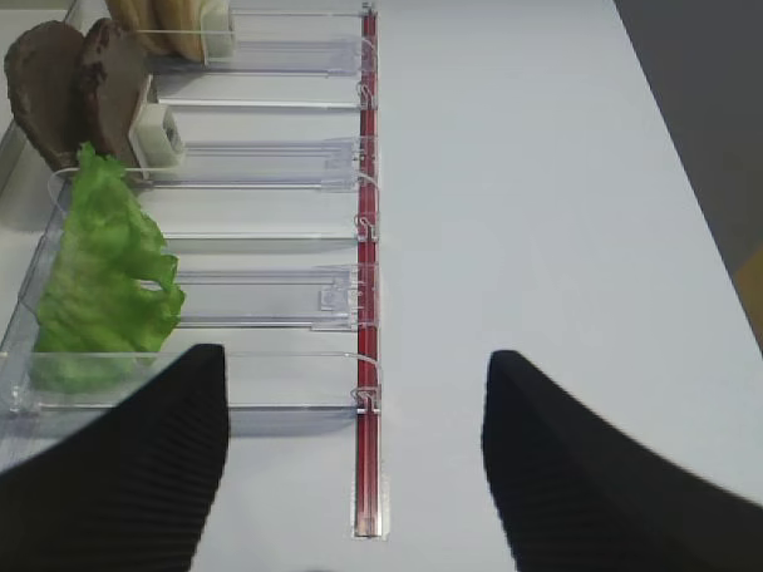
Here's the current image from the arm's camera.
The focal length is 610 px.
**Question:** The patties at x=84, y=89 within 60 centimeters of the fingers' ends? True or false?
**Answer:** True

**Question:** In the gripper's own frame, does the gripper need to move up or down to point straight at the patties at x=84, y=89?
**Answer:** Up

